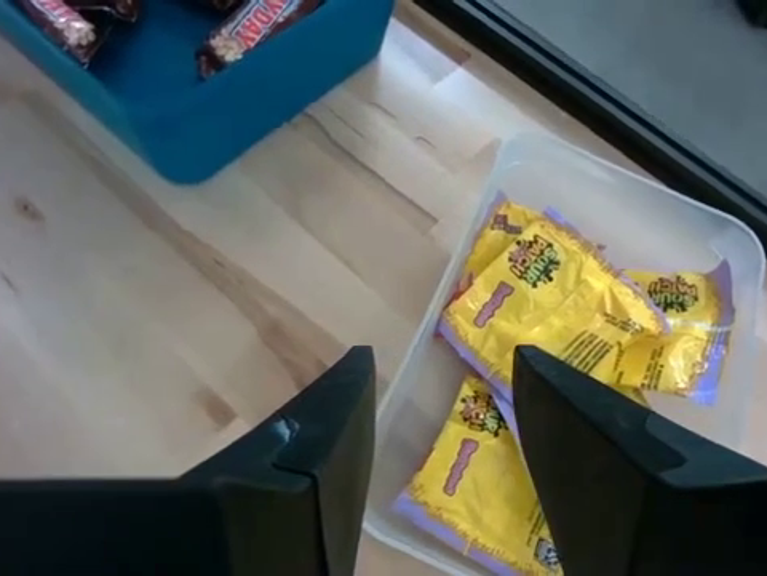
**Say which of the yellow packet at 550,301 and the blue tray at 189,120 is closer to the gripper's fingertips.
a: the yellow packet
b: the blue tray**
a

